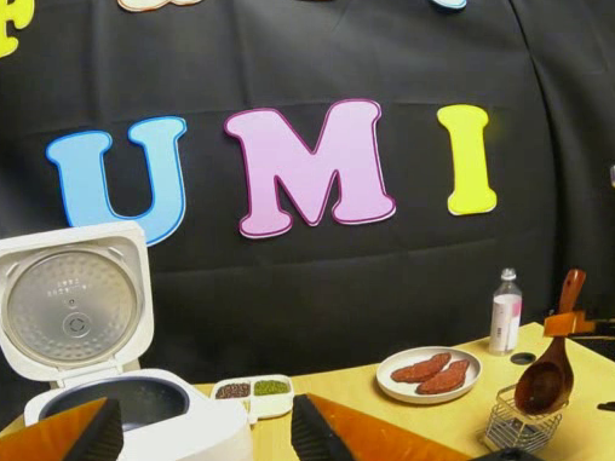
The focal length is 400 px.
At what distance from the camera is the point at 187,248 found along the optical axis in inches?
32.05

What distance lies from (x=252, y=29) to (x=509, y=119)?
73.3 centimetres

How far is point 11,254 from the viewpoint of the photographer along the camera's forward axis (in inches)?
14.94

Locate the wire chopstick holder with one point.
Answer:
(519, 425)

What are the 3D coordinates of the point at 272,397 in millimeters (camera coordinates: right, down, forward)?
(-47, 361, 677)

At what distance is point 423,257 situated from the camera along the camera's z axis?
908 millimetres

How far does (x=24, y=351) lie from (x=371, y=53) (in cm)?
99.8

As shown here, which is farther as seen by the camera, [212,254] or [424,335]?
[424,335]

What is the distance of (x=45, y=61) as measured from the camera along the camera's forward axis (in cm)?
71.2

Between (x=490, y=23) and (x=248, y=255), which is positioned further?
(x=490, y=23)

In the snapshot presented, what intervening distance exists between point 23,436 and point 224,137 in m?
0.802

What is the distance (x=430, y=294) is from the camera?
0.918m

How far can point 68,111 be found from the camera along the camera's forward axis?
739mm

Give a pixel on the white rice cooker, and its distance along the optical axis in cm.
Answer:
(159, 459), 26.5 cm

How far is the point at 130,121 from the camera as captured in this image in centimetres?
77.6

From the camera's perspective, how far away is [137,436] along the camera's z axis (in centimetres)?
29.5

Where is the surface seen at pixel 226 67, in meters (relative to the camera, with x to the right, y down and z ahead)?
(-0.166, -0.430, 0.809)

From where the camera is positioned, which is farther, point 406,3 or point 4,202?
point 406,3

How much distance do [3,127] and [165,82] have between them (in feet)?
1.433
